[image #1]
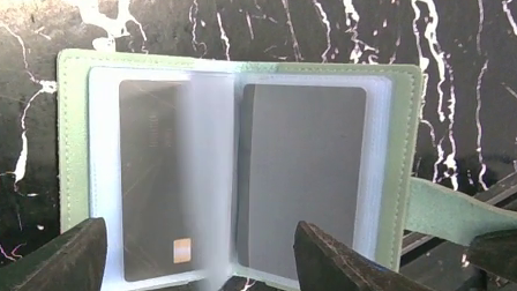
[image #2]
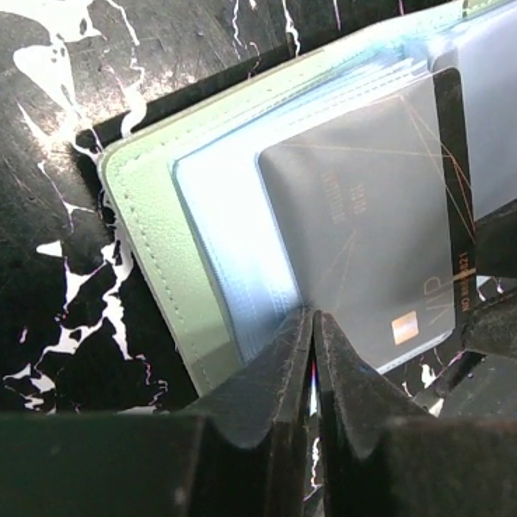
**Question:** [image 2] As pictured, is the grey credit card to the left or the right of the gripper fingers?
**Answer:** right

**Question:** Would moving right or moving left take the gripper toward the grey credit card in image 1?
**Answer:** left

